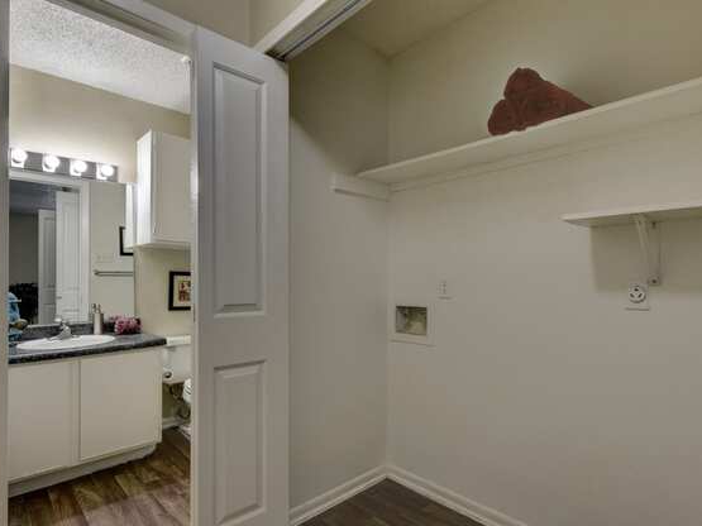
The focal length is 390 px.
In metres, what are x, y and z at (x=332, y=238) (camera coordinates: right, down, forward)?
(-0.10, -0.14, 2.27)

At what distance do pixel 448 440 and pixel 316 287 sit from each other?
3.79 ft

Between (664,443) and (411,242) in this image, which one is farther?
(411,242)

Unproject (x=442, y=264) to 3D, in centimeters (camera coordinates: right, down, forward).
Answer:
(54, 1, 228)

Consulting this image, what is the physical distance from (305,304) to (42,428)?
5.83ft

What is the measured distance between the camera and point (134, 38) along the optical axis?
8.26ft

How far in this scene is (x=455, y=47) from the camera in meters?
2.26

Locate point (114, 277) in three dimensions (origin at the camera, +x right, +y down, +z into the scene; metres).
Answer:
(-1.87, 0.12, 3.23)

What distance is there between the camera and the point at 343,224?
2.33m

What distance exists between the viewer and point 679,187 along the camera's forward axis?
1449 millimetres

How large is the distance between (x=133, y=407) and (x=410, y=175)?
95.7 inches

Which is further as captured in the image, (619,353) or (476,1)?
(476,1)

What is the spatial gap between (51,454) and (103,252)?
145 cm

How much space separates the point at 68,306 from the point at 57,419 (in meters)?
0.91

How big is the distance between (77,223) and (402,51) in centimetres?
274

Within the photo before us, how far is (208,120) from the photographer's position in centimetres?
164

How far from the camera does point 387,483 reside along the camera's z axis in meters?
2.41

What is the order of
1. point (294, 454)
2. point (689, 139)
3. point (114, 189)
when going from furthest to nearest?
point (114, 189), point (294, 454), point (689, 139)

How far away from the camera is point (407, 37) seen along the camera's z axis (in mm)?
2419

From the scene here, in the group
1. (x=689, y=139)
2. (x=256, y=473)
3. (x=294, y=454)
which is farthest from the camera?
(x=294, y=454)

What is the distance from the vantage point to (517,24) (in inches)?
77.7

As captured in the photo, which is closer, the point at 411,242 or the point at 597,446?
the point at 597,446

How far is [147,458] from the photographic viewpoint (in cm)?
290
